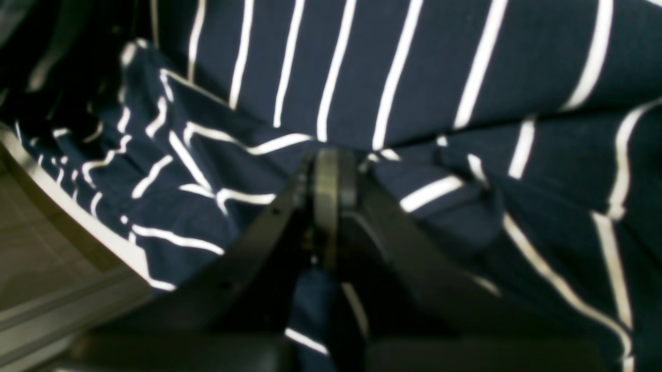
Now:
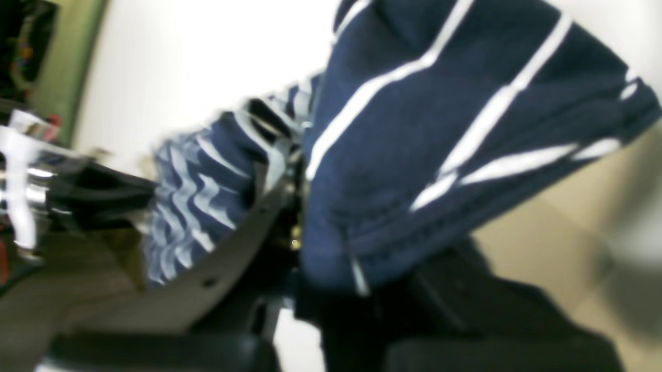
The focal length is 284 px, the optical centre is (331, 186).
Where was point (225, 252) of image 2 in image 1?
on the gripper
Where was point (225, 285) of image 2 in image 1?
on the gripper
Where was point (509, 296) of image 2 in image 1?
on the gripper
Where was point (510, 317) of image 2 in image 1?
on the gripper
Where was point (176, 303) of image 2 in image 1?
on the gripper
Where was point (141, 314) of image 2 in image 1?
on the gripper
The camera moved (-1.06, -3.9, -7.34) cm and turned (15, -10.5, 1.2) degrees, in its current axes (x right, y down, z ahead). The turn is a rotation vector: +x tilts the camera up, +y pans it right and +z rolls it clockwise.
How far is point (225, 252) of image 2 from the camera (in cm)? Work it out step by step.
Same point in image 1: it moves with the camera, so can't triangulate
Depth by eye ≈ 6.6 cm
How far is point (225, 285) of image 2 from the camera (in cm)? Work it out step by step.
Same point in image 1: it moves with the camera, so can't triangulate
Depth by eye ≈ 5.5 cm
